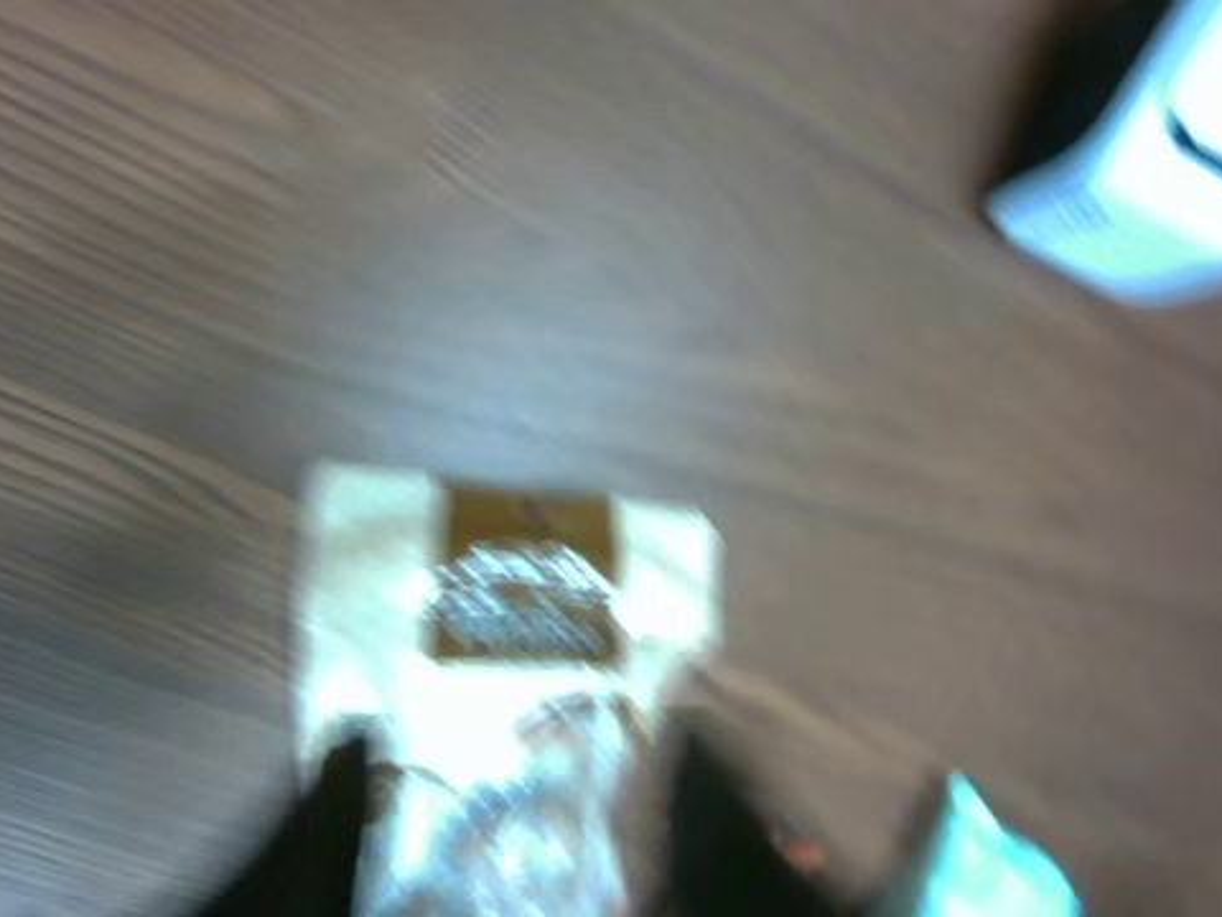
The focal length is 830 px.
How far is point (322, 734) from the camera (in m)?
0.29
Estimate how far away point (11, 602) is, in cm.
27.0
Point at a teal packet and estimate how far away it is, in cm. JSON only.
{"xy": [981, 874], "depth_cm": 35.9}
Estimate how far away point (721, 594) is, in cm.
33.2
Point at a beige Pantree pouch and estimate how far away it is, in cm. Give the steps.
Pixel: (512, 610)
Opposite edges: (298, 685), (661, 715)
Size in the image = √((661 − 298)² + (715 − 685)²) = 364 px
Real size ≈ 13.5 cm
Depth = focal length × real size / size in the image = 830 × 13.5 / 364 = 30.8 cm
